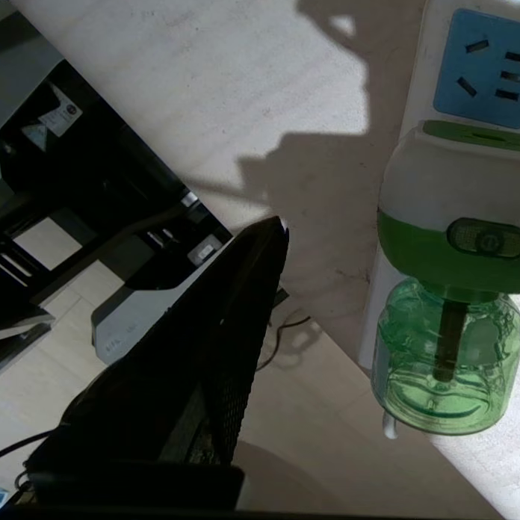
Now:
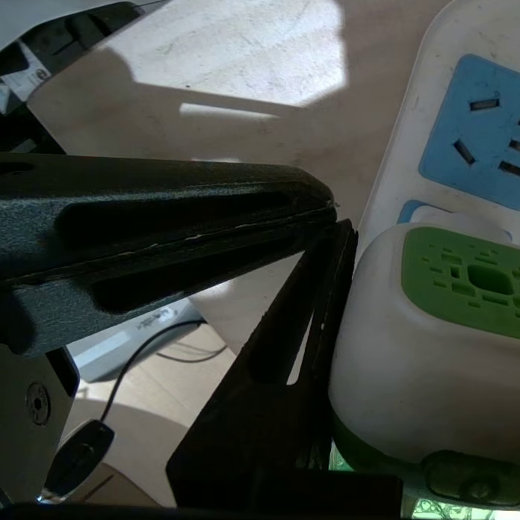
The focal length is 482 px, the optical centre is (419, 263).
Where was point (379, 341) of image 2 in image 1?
moved
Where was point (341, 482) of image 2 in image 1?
on the gripper
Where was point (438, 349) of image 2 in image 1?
moved
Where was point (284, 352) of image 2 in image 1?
on the gripper
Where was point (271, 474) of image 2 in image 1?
on the gripper
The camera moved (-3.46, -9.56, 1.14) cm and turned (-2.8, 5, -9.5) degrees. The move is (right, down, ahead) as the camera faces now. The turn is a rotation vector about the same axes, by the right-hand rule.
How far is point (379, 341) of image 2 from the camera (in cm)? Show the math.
Same point in image 1: it moved, so can't triangulate
Estimated depth: about 7.5 cm
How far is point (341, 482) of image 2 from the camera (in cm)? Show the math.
Same point in image 1: it moves with the camera, so can't triangulate
Estimated depth: about 6.0 cm
